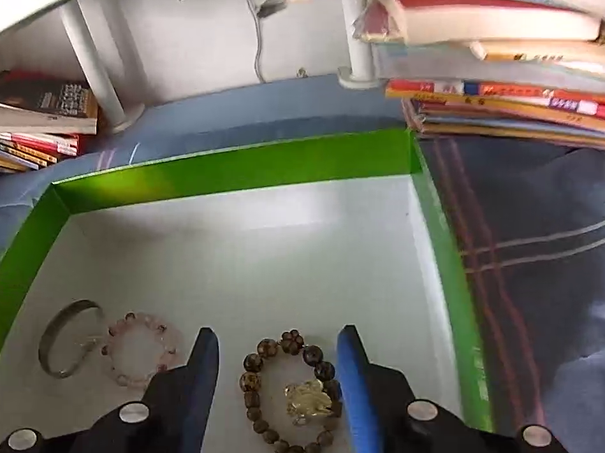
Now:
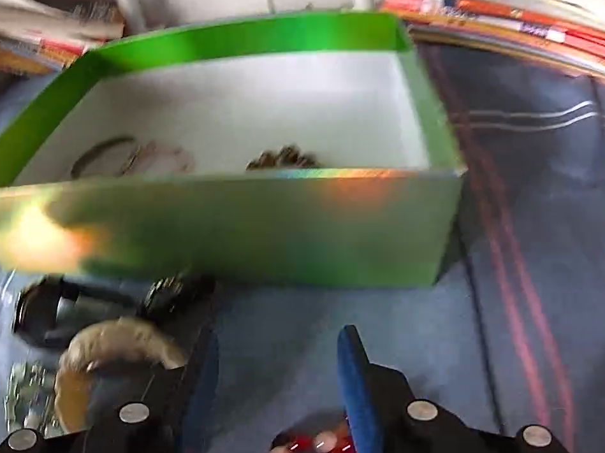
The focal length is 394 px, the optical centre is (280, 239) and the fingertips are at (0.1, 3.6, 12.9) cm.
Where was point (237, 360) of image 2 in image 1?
out of view
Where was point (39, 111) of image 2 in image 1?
[12, 264]
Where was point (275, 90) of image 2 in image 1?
[272, 225]
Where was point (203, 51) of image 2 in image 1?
[184, 184]
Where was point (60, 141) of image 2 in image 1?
[35, 298]
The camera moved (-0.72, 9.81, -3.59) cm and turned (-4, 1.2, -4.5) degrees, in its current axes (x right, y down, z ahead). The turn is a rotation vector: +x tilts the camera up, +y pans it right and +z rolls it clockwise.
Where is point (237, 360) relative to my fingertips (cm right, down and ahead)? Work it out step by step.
Match in image 1: out of view, so can't triangulate
Estimated depth ≈ 17.4 cm
Right of the camera ≈ -2.0 cm
Down from the camera ≈ 5.6 cm
From the fingertips = (right, down, depth) - fingertips = (-2.0, 5.6, 17.4) - (0.1, 3.6, 12.9) = (-2.1, 2.0, 4.5) cm
Between the fingers? no
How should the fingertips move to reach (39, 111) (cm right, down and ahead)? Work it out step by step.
Match in image 1: (12, 264)
Lens distortion: too large to triangulate
Estimated depth ≈ 25.4 cm
Right of the camera ≈ -18.8 cm
Down from the camera ≈ -10.0 cm
From the fingertips = (right, down, depth) - fingertips = (-18.8, -10.0, 25.4) - (0.1, 3.6, 12.9) = (-18.9, -13.6, 12.5) cm
Between the fingers? no
